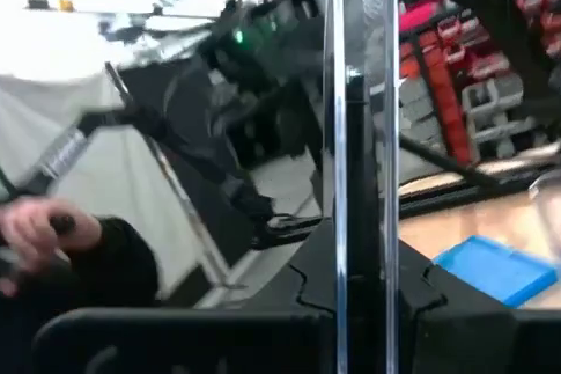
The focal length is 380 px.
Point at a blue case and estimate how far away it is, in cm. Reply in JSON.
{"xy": [510, 275], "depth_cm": 42.0}
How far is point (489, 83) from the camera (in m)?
2.08
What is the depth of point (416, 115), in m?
2.63
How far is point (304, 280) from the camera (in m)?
0.07
